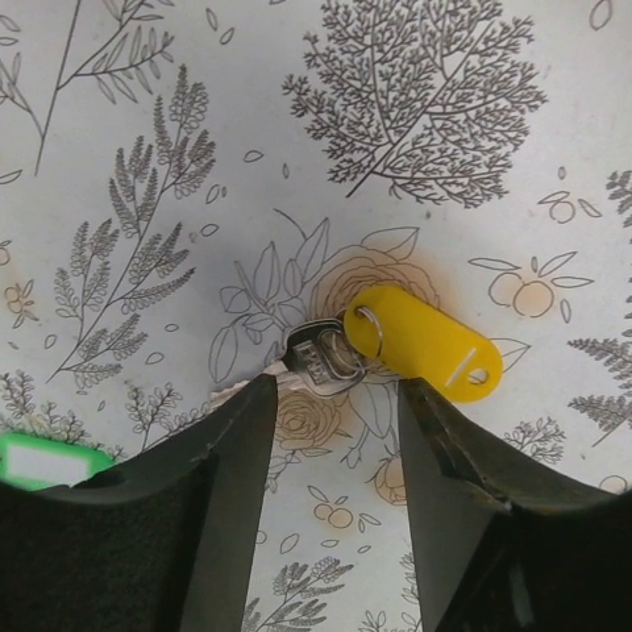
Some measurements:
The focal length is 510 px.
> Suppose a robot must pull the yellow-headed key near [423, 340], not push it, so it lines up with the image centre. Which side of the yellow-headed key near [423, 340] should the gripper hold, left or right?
Left.
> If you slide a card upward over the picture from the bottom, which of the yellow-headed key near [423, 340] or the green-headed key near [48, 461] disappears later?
The yellow-headed key.
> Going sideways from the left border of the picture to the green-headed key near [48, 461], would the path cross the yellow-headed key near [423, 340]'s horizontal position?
No.
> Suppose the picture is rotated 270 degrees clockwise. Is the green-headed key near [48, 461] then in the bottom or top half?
Bottom.
